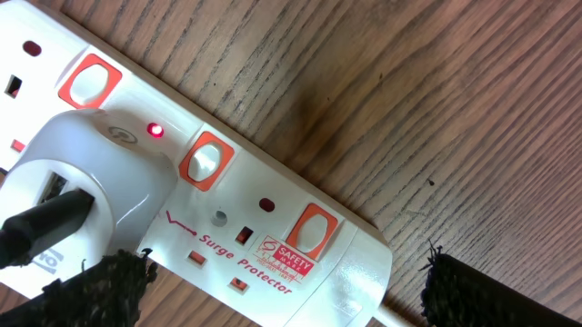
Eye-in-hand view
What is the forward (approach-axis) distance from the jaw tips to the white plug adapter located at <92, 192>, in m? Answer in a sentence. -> The gripper's remaining advance to be level with the white plug adapter located at <92, 192> is 0.006 m.
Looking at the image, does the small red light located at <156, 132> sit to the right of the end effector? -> no
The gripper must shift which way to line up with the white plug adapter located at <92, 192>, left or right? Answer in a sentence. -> To reach the white plug adapter located at <92, 192>, the hand has to go left.
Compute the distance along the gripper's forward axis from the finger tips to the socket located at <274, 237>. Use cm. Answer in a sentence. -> The axial distance from the jaws to the socket located at <274, 237> is 3.0 cm.
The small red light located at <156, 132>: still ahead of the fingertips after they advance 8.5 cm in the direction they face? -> no
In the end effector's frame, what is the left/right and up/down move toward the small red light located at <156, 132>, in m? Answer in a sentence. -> The sideways and vertical offset from the gripper's axis to the small red light located at <156, 132> is 0.053 m to the left and 0.033 m up.
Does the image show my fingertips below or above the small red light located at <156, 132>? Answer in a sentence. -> In the image, the fingertips are below the small red light located at <156, 132>.
